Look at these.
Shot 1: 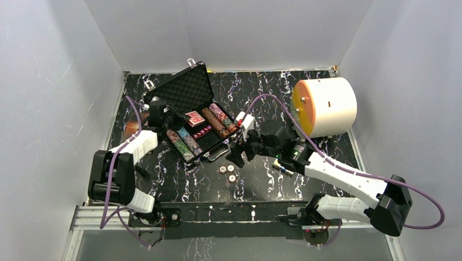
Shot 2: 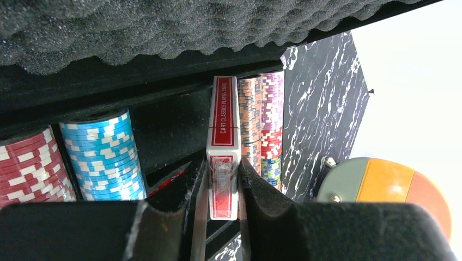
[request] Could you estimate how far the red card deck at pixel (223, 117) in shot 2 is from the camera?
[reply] 0.147 m
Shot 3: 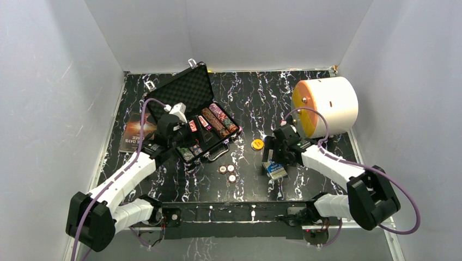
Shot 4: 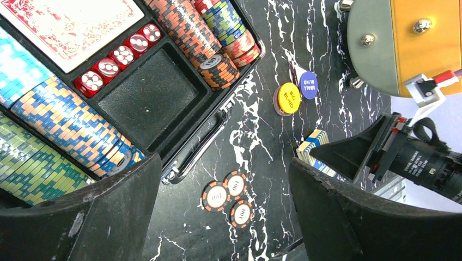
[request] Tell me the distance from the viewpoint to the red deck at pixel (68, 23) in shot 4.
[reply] 0.190 m
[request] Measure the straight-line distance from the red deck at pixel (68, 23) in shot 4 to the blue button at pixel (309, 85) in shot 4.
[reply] 0.341 m
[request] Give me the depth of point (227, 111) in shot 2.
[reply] 0.152 m
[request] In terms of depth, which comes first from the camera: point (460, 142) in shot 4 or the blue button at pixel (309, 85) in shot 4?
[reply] the blue button at pixel (309, 85) in shot 4
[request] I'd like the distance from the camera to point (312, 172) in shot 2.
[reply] 0.538 m
